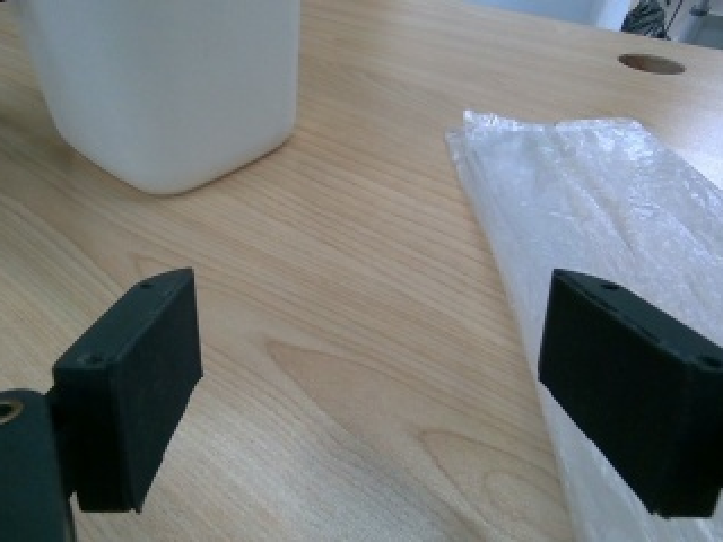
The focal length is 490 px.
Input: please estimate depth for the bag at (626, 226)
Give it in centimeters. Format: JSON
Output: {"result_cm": 22.5}
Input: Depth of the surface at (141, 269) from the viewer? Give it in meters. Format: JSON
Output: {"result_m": 0.183}
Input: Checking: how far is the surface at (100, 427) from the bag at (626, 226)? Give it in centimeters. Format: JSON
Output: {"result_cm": 22.6}
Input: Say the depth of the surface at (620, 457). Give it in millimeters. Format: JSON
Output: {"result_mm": 80}
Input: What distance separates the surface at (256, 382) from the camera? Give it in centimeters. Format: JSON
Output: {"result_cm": 14.9}
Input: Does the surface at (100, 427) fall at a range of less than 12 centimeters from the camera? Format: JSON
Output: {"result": true}
